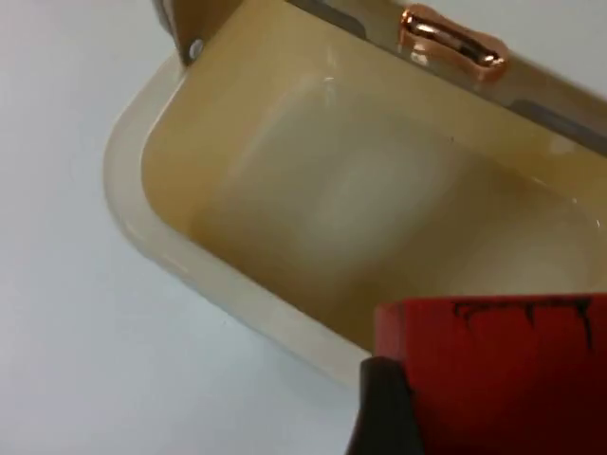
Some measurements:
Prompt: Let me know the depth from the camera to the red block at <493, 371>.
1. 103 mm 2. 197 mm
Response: 1.

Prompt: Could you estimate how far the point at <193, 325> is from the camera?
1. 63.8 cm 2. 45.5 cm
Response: 2.

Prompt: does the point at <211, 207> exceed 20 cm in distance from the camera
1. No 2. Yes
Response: 2.

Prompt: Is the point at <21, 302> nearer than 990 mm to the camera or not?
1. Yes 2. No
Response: 1.

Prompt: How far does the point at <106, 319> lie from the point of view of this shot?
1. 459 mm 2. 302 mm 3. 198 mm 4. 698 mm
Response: 1.

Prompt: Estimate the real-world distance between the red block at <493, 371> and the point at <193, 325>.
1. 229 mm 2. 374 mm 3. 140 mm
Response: 2.

